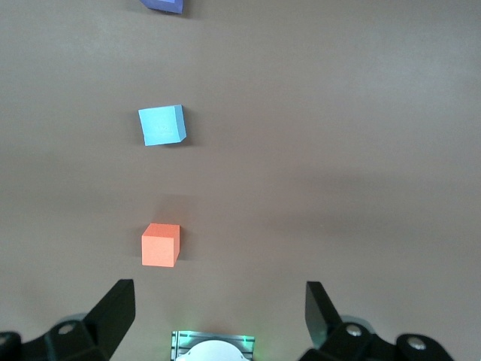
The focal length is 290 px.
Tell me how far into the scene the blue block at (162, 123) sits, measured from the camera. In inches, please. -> Roughly 19 in.
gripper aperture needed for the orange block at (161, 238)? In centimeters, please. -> Maybe 7 cm.
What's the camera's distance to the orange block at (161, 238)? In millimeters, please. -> Estimated at 542 mm.
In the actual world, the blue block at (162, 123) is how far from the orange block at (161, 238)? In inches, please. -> That's roughly 8 in.
